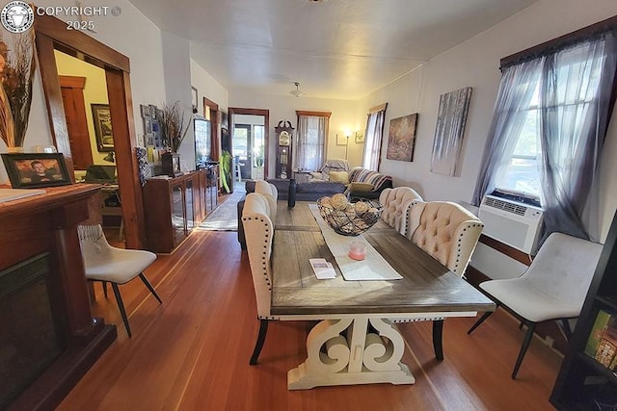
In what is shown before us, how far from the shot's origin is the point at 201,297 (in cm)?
231

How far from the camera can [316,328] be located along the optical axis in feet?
4.97

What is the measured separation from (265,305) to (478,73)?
10.4 ft

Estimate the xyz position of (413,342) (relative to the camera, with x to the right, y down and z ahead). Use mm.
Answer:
(762, 997, 1923)

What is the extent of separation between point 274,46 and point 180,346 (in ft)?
11.6

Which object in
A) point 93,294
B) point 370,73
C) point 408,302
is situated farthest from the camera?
point 370,73

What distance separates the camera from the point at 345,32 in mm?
2941

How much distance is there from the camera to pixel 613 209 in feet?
5.55

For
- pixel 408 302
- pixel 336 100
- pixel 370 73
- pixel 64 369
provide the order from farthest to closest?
pixel 336 100
pixel 370 73
pixel 64 369
pixel 408 302

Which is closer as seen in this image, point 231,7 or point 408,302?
point 408,302

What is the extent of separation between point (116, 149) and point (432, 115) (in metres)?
3.91

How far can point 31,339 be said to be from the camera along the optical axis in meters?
1.38

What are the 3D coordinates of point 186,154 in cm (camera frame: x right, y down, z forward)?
(-177, -74, 384)

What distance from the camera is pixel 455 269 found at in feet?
5.19

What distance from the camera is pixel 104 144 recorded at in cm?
358

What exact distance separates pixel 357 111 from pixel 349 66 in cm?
326

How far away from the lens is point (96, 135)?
355cm

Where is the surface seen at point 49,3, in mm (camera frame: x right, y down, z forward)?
(-1660, -1298, 1693)

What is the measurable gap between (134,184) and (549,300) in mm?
3672

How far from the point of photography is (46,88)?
1.69 meters

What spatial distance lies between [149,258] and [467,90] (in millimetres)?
3554

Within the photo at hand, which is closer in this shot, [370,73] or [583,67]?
[583,67]

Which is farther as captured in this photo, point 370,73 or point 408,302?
point 370,73
